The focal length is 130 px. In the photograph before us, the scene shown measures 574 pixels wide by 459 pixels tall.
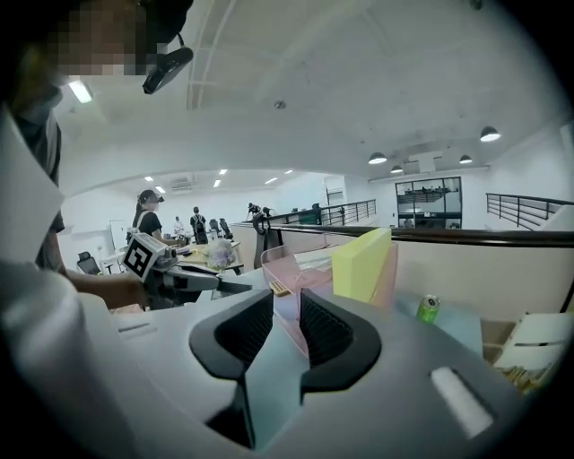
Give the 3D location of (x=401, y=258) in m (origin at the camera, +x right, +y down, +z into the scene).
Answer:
(0.483, 0.148, 0.472)

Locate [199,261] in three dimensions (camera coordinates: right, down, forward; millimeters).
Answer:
(-1015, 425, 1355)

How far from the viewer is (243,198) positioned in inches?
280.51

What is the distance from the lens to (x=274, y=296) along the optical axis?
38.6 cm

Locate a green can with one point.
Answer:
[429, 308]

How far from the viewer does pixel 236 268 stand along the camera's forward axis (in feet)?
4.751

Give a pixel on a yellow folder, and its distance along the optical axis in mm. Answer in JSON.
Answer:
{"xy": [364, 264], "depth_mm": 250}

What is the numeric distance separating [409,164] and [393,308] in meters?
7.458

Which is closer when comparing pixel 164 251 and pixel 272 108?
pixel 164 251

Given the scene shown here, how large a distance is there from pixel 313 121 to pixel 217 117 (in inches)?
94.67

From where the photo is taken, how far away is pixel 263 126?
2708 millimetres

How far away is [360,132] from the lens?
3541mm

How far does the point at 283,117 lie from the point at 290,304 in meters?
3.827

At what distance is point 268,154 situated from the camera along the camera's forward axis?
9.779 ft

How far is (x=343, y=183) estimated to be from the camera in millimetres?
5389

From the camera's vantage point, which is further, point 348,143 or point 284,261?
point 348,143

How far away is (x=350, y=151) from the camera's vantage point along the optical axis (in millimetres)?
4459

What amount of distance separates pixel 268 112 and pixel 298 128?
888 millimetres

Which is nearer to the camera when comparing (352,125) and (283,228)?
(283,228)
